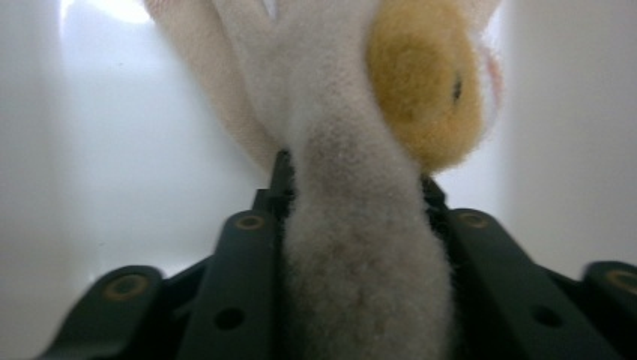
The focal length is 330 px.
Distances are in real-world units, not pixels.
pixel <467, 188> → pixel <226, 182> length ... 11.3 cm.
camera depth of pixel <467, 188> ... 15.8 cm.
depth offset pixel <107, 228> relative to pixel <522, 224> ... -4.2 cm.
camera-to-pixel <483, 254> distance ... 6.5 cm.
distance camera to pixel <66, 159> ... 11.9 cm.
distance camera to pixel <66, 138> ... 11.9 cm.
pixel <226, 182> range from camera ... 13.1 cm.
